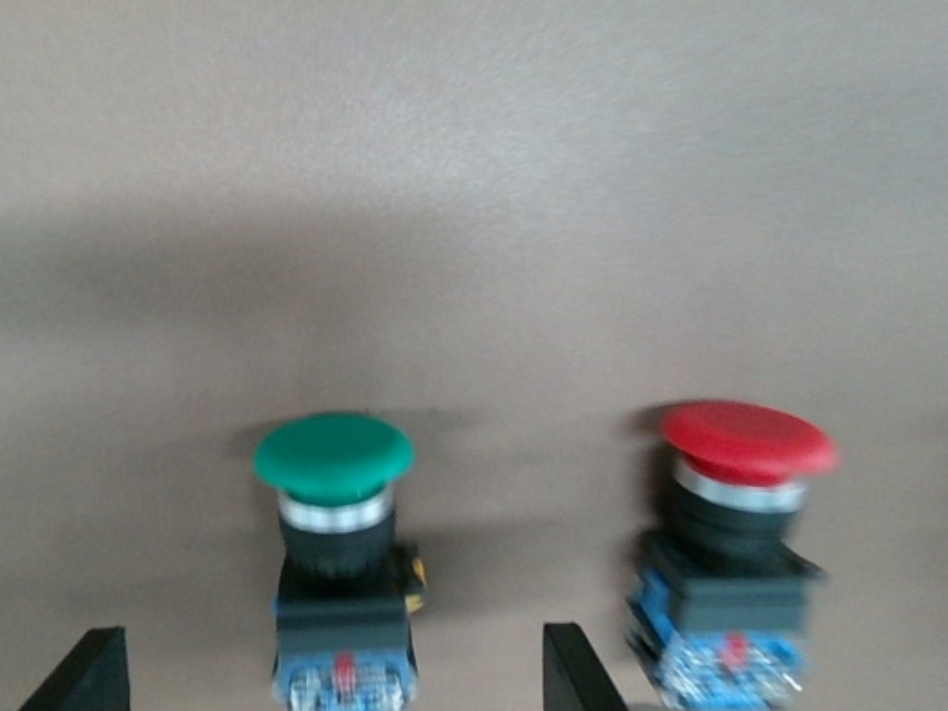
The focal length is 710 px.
[request] What's the green-capped button @ column 330, row 460's width in inches? Leave out the unit.
[reply] 1.5
[request] Judging from the image, how far is the red-capped button @ column 735, row 442 from the green-capped button @ column 330, row 460 in inches? Leave out the unit.
[reply] 3.7
